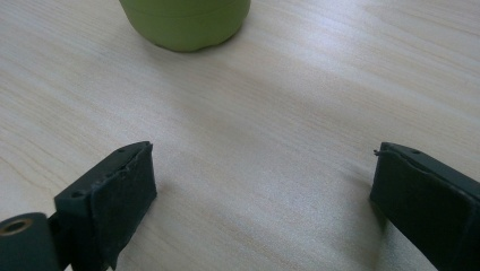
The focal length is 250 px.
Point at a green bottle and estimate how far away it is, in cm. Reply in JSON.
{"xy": [186, 25], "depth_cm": 11.7}
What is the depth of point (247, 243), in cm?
9.3
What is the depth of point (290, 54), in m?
0.137
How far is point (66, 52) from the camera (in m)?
0.139
